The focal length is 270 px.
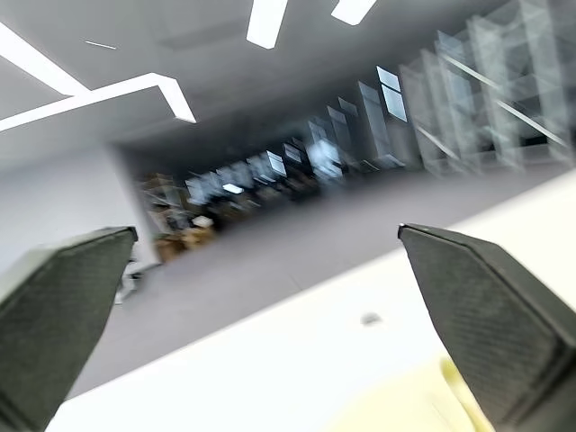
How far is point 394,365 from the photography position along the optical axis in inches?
12.84

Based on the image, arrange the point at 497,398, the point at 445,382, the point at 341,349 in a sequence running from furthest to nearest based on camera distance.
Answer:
the point at 341,349, the point at 445,382, the point at 497,398

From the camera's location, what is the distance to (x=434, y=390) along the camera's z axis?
278 millimetres

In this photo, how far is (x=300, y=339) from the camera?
44.1cm

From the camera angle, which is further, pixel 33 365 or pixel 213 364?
pixel 213 364

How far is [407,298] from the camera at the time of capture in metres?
0.454

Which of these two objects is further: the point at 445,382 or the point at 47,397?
the point at 445,382

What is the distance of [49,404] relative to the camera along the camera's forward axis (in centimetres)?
6.0

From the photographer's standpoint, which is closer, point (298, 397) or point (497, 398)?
point (497, 398)

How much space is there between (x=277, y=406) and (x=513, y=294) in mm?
344

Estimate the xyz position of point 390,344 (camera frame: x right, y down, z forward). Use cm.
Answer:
(13.6, 15.5, 36.4)

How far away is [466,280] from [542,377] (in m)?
0.022

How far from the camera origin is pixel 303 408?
0.310 metres

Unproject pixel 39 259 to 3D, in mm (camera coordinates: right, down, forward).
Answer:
(-57, 7, 62)

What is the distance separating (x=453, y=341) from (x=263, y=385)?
359mm

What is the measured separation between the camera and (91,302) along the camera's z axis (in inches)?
2.87

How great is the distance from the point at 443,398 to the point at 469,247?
0.280 metres

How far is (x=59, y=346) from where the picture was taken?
2.49 inches

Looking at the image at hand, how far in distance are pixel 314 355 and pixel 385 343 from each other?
0.331 ft

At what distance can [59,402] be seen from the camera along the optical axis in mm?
63

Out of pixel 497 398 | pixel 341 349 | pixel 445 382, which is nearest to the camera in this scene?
pixel 497 398

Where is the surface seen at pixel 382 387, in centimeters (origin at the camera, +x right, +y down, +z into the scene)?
(10.4, 17.6, 30.1)

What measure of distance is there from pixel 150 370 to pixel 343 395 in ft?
1.224
